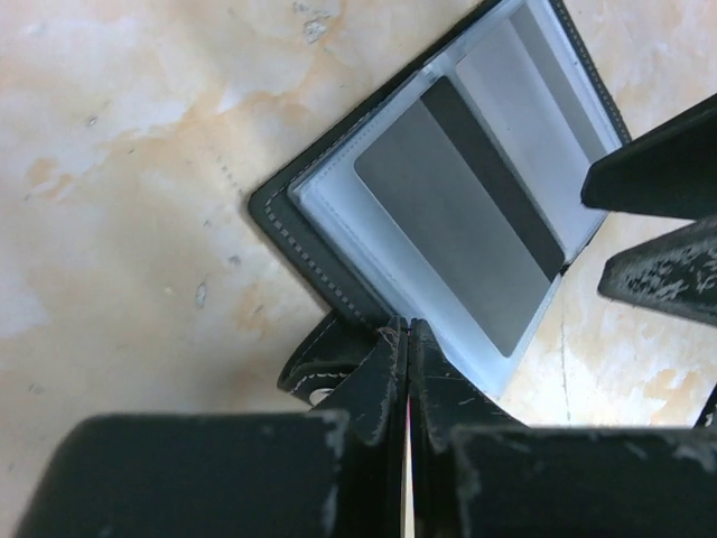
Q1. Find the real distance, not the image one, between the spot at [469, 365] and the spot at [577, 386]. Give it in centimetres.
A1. About 7.5 centimetres

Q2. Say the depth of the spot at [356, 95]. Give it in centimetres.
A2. About 15.5 centimetres

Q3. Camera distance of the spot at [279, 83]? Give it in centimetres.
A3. About 14.4 centimetres

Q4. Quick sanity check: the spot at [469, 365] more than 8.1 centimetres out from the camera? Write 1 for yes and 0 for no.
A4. 1

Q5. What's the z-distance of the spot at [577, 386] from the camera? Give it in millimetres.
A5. About 204 millimetres

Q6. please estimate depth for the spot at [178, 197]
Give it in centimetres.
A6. About 13.1 centimetres

